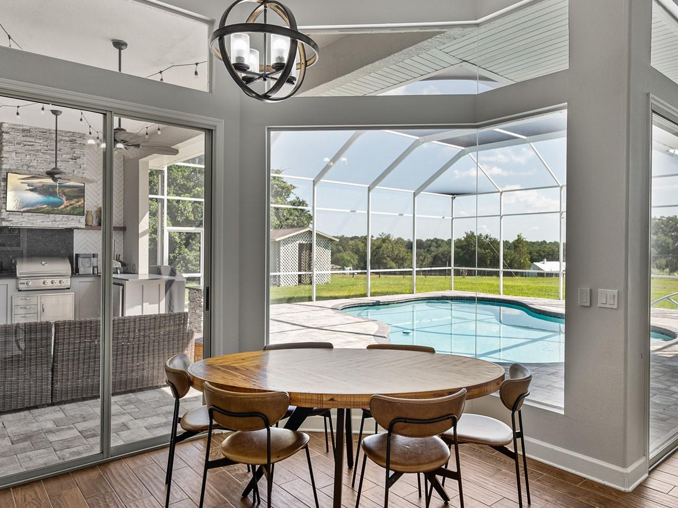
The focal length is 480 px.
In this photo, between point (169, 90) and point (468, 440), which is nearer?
point (468, 440)

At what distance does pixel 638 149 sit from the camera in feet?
9.59

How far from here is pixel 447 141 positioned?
3.91 metres

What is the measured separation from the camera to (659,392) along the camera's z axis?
325cm

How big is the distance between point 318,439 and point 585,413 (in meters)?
1.89

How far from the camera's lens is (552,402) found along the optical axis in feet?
10.7

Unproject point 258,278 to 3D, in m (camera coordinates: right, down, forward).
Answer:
(-0.64, 0.20, 3.92)

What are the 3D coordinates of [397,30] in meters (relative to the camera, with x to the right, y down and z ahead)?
(0.47, -1.77, 3.86)

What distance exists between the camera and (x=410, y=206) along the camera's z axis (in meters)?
4.11

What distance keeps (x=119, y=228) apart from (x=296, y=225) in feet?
4.38

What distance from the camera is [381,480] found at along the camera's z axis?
2912mm

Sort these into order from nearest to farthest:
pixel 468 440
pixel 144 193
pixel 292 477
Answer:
1. pixel 468 440
2. pixel 292 477
3. pixel 144 193

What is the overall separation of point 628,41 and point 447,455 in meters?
2.57

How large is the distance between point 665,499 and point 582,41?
281cm

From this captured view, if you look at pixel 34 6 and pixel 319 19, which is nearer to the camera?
pixel 34 6

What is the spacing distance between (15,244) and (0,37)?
3.99 ft

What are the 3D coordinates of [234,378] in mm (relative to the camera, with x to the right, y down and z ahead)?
(-523, 628, 2440)

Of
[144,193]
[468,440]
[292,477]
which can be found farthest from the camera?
[144,193]

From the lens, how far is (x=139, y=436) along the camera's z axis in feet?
11.3

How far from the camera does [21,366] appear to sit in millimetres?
3068

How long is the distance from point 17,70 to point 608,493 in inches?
169

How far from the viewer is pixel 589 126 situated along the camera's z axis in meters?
3.02

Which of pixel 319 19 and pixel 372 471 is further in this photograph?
pixel 319 19
